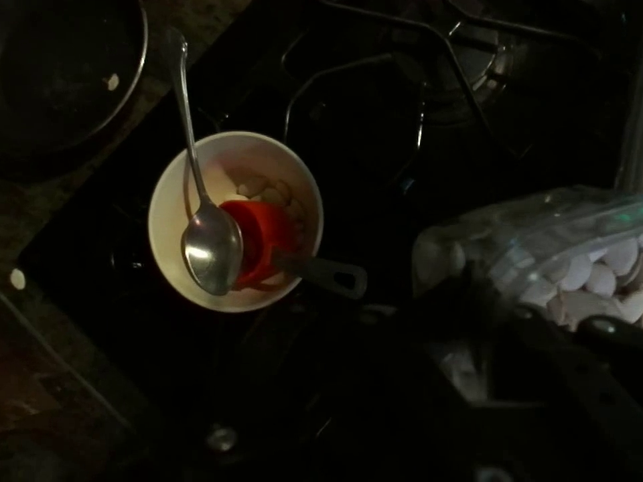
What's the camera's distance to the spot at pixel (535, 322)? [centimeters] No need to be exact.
approx. 12 centimeters

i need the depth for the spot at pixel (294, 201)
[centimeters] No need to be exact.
approx. 35 centimeters

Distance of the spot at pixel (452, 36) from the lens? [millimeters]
approx. 387 millimeters

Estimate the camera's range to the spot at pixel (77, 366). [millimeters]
approx. 456 millimeters

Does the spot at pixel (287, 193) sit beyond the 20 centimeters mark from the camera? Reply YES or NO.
YES

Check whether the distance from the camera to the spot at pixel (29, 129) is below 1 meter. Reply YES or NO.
YES

